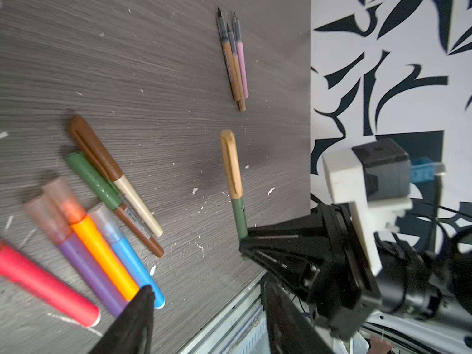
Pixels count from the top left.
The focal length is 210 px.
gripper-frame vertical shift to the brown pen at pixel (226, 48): up by 4.3 inches
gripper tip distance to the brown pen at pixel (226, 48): 12.7 inches
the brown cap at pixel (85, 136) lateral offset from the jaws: left by 3.9 inches
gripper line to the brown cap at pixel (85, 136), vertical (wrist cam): up by 1.5 inches
